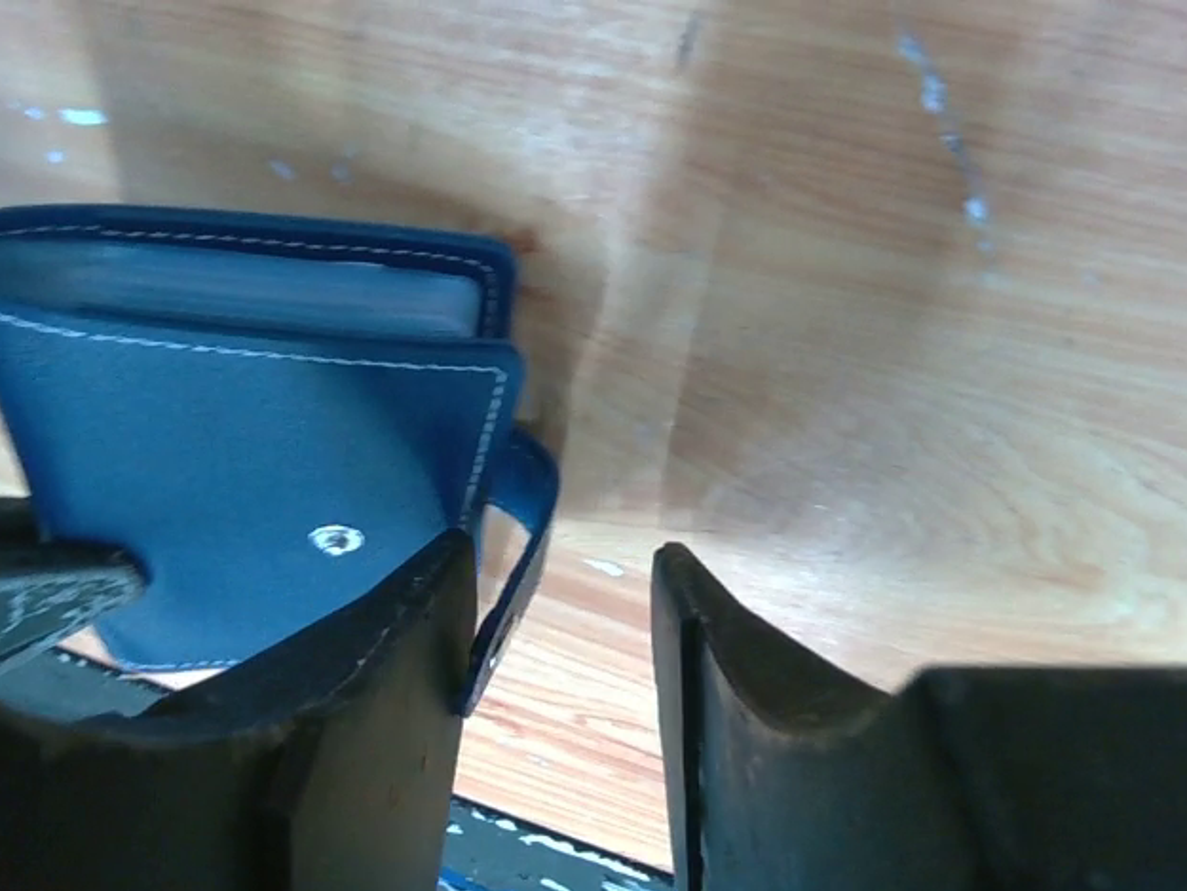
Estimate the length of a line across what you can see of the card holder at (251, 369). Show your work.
Real span ≈ 8.7 cm
Edges: (7, 426), (555, 480)
Span in the image = √((555 − 7)² + (480 − 426)²) = 551 px
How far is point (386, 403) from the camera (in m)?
0.12
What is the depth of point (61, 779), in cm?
4.0
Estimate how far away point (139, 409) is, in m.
0.12
